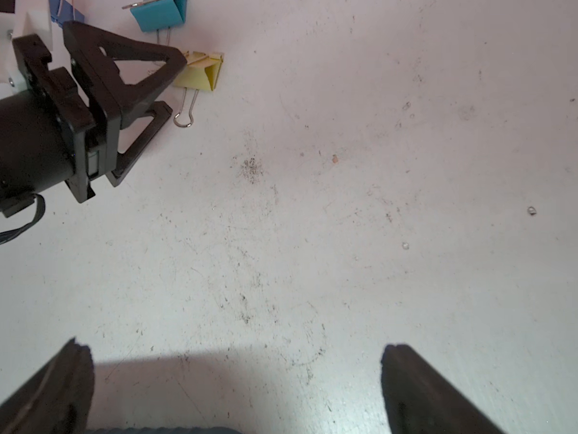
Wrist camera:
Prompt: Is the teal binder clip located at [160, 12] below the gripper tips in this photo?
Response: no

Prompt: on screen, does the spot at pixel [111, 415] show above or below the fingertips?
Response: below

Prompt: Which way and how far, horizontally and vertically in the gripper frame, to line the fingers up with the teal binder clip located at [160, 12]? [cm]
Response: 8.5 centimeters to the left and 8.3 centimeters up

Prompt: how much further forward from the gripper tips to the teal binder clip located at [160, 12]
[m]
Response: about 0.292 meters

